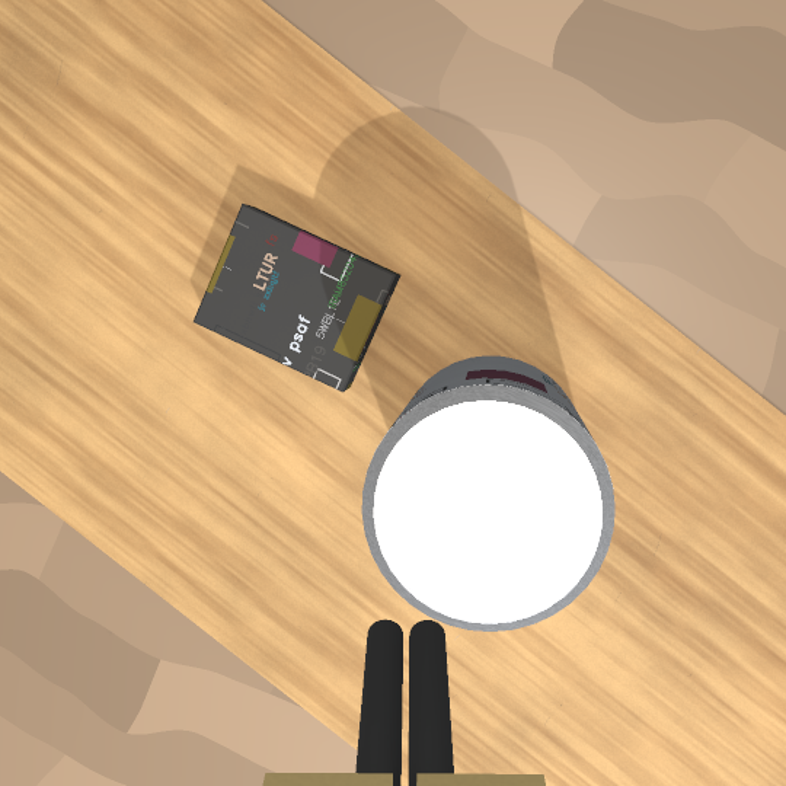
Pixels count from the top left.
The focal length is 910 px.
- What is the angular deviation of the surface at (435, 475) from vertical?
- 90 degrees
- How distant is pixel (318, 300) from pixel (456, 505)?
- 121 mm
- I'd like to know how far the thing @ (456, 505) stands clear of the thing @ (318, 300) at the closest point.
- 25 mm
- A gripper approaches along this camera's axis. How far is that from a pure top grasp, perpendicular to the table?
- 10 degrees
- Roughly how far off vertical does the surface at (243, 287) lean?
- 90 degrees
